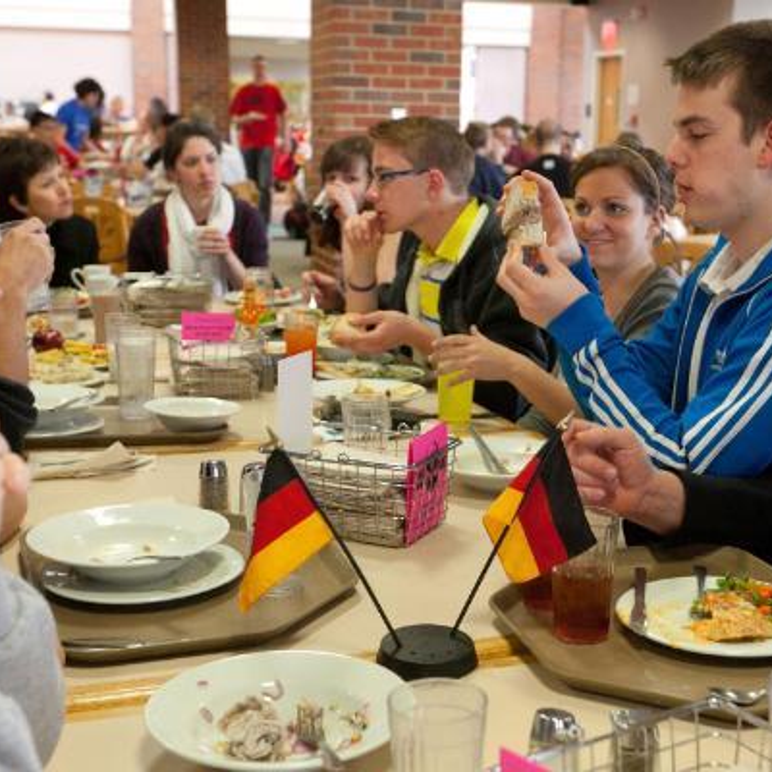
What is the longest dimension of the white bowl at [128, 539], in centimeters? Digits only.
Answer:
22
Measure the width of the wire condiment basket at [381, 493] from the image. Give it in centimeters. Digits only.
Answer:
16
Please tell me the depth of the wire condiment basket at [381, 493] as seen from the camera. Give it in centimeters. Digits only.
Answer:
191
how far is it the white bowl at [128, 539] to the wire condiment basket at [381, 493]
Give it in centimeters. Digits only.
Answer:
30
